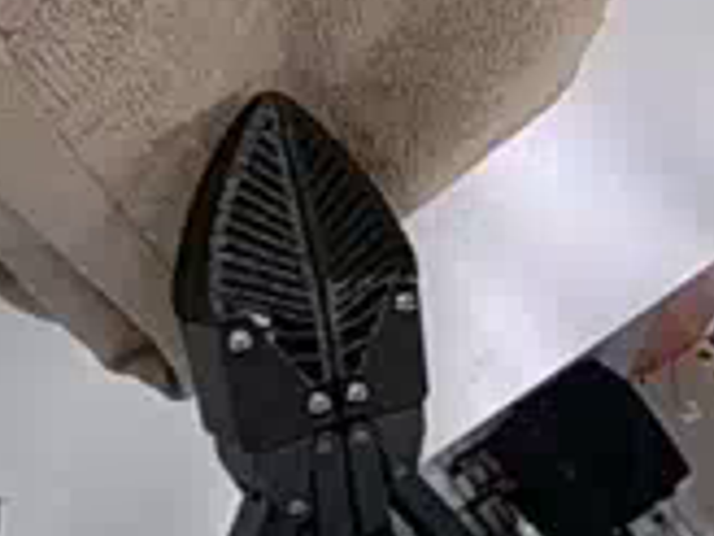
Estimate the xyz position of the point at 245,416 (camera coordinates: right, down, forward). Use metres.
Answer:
(-0.026, 0.034, 0.218)

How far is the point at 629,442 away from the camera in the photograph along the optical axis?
4415 mm

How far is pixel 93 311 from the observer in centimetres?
22.9

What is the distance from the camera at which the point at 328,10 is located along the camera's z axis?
0.225 meters

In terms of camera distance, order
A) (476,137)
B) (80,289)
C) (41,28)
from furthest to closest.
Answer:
(476,137)
(80,289)
(41,28)

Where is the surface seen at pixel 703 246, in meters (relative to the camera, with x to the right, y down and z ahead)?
(0.288, -0.018, 0.782)

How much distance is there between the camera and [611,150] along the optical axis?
1.609 feet

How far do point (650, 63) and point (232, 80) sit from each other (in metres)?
0.275

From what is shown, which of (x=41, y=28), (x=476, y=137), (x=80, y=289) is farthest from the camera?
(x=476, y=137)

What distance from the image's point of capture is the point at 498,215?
472 millimetres

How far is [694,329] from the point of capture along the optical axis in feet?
19.382

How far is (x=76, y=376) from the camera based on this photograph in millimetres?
349

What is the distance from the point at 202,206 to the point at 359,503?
80 mm

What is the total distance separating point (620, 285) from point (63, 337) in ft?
1.660

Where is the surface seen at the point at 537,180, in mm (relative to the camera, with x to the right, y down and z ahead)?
(89, -43, 465)

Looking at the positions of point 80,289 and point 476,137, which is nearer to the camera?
point 80,289

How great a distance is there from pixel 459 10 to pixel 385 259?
0.067 metres

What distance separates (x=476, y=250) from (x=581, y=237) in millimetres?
110

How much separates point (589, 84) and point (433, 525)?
0.779ft

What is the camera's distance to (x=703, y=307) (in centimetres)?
551.9

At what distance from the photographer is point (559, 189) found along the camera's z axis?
494mm
